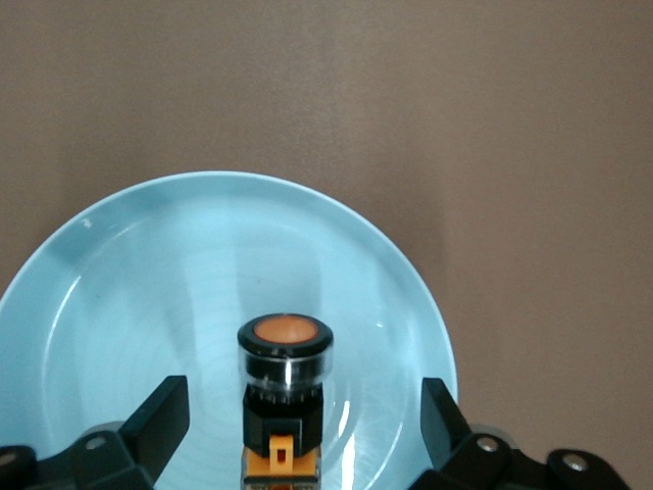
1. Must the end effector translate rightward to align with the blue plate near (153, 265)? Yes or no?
No.
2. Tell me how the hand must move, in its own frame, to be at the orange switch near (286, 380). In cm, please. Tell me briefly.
0.4 centimetres left, 2.1 centimetres up and 3.0 centimetres back, gripper frame.
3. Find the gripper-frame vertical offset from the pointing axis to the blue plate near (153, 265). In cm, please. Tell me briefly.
5.5 centimetres up in the wrist view.
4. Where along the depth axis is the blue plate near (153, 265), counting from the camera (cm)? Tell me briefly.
Close to 16.3 centimetres.
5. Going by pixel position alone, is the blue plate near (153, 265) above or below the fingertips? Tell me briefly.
In the image, the blue plate near (153, 265) is above the fingertips.
